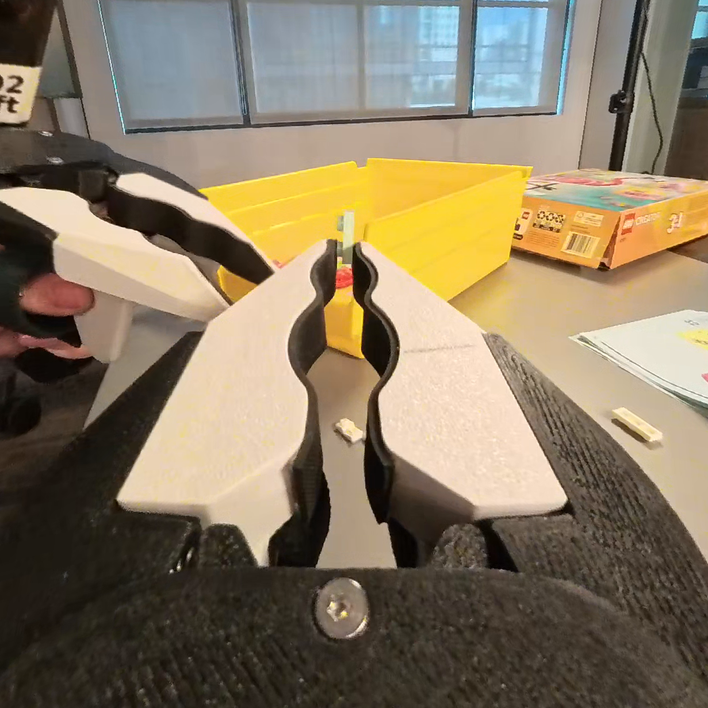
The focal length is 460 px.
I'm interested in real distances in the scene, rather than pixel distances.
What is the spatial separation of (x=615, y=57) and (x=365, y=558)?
3825 millimetres

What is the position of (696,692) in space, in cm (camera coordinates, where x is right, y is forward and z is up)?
(3.3, 5.2, -3.2)

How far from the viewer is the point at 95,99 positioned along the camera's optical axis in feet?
7.62

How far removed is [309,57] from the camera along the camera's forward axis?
2591 millimetres

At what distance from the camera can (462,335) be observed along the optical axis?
9.6cm

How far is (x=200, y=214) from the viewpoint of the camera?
0.611 ft

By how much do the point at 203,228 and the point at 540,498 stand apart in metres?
0.16

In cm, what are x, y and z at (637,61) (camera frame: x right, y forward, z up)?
(54.3, 81.8, 56.9)

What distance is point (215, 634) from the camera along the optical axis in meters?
0.05

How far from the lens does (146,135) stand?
8.066 feet

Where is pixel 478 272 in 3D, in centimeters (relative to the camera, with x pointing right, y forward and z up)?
(12.1, 44.6, 8.7)

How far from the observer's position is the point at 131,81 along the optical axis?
7.844ft

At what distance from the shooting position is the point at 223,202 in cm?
41.5

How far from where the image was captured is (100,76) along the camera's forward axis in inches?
90.11
